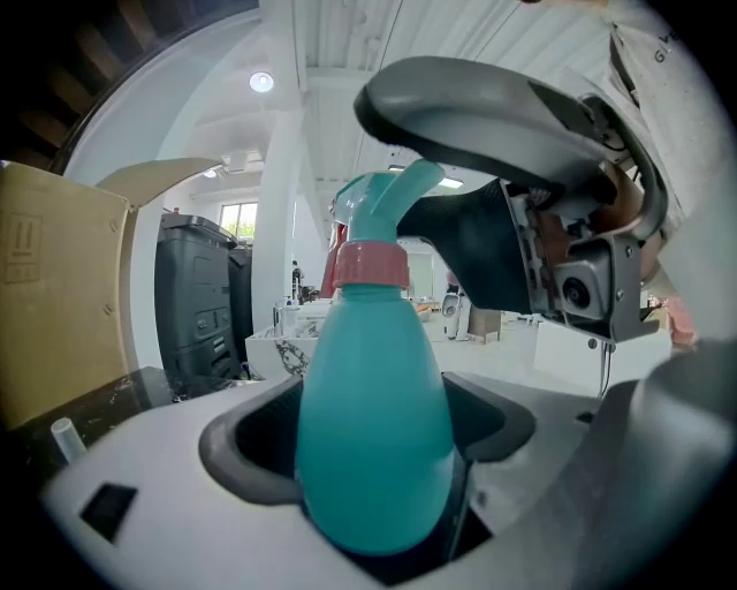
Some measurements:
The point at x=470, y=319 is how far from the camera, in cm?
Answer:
Roughly 296.7 centimetres.
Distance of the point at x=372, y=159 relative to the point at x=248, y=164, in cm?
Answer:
~462.2 centimetres
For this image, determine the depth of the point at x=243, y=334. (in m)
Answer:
About 1.041 metres.
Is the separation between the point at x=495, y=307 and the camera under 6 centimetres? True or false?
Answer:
false
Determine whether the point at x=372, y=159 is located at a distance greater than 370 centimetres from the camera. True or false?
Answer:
false
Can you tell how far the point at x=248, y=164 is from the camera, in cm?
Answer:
The camera is 393.1 centimetres from the point at x=248, y=164.
